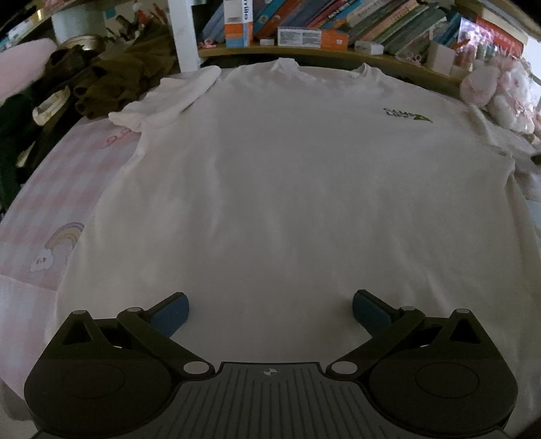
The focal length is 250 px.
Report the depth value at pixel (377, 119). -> 281 mm
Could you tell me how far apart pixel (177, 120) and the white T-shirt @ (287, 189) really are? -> 191 mm
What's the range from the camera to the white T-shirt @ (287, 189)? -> 204 mm
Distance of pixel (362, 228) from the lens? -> 180 mm
